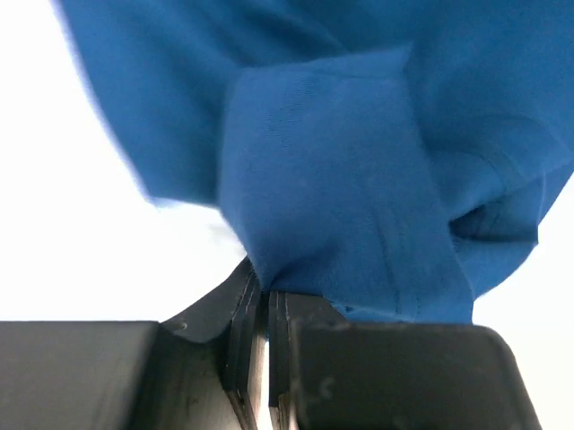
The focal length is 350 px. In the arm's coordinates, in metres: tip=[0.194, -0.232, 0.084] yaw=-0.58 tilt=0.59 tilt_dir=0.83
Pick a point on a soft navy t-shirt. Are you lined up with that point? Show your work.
Soft navy t-shirt: pixel (379, 145)
Going straight down, the gripper lands at: (263, 213)
Gap right in the image ≈ 0.048 m
Gap up in the image ≈ 0.047 m
Image right, in the arm's axes = (cos(yaw), sin(yaw)) = (cos(-0.58), sin(-0.58)) = (0.836, -0.548)
Image up, in the arm's axes = (-sin(yaw), cos(yaw)) = (0.548, 0.836)
Move = gap right × image right + gap up × image up = 0.048 × (0.836, -0.548) + 0.047 × (0.548, 0.836) = (0.066, 0.013) m
Goal = tip + move = (0.194, -0.232) + (0.066, 0.013) = (0.260, -0.219) m
Distance to move = √(0.066² + 0.013²) = 0.067 m
Lined up (within 0.02 m)? 0.067 ≥ 0.02, so no
